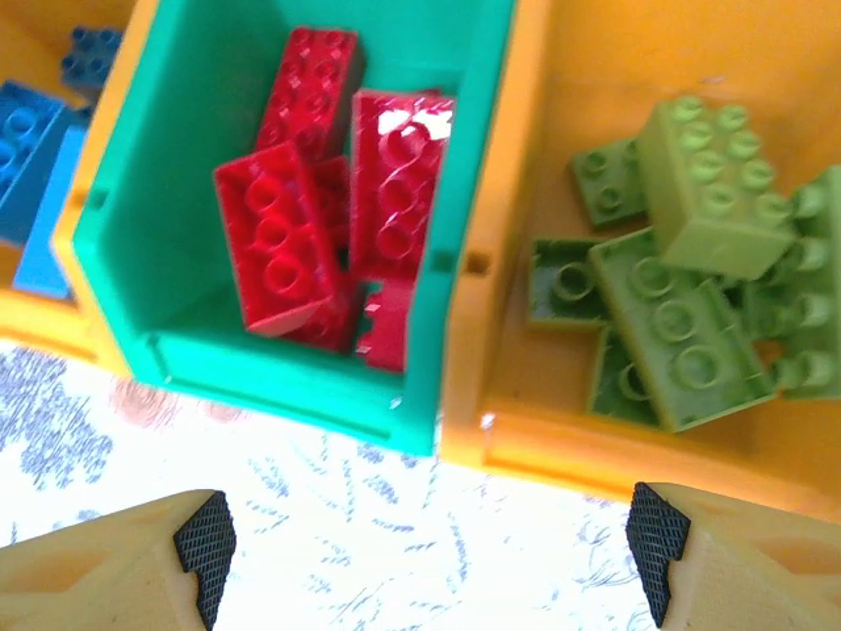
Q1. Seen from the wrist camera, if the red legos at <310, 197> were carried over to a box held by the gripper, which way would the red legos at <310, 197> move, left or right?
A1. right

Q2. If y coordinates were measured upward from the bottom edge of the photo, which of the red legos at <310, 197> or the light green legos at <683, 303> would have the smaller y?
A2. the light green legos

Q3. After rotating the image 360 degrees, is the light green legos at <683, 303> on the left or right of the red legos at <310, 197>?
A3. right

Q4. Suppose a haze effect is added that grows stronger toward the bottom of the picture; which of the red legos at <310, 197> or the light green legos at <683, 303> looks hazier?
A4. the light green legos

